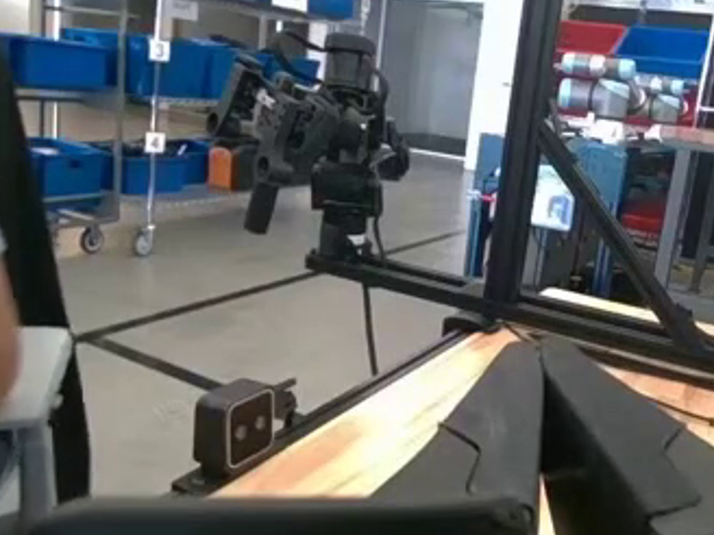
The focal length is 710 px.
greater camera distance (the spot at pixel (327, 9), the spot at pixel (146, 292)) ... The spot at pixel (327, 9).
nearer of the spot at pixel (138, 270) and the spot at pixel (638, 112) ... The spot at pixel (638, 112).
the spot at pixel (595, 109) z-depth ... 2.5 m.
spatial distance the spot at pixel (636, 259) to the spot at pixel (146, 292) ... 2.8 m.
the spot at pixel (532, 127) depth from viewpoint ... 0.8 m.
